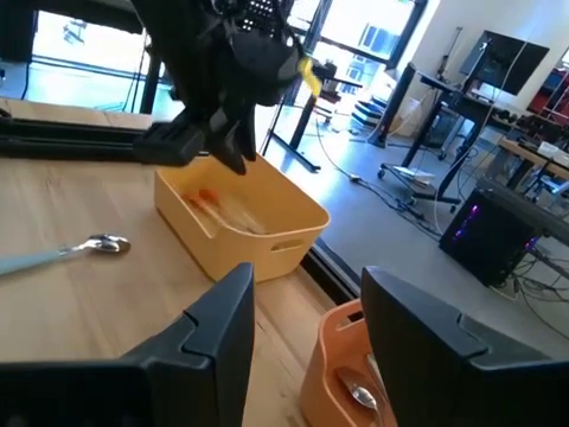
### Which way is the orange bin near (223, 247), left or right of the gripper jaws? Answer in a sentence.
Relative to the end effector, the orange bin near (223, 247) falls on the left.

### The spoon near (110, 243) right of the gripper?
no

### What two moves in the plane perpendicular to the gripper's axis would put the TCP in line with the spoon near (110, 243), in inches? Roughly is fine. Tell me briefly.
You'd move 7 inches to the left and 4 inches down.

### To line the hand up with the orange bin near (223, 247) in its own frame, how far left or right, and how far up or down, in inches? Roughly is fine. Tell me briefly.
You'd move 3 inches to the left and 4 inches down.

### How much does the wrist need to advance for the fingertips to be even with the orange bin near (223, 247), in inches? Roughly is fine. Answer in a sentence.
Moving straight along its axis, the tool tip reaches the level of the orange bin near (223, 247) after 9 inches.

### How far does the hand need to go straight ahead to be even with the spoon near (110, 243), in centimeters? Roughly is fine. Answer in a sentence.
The along-axis distance from the fingertips to the spoon near (110, 243) works out to 25 centimeters.

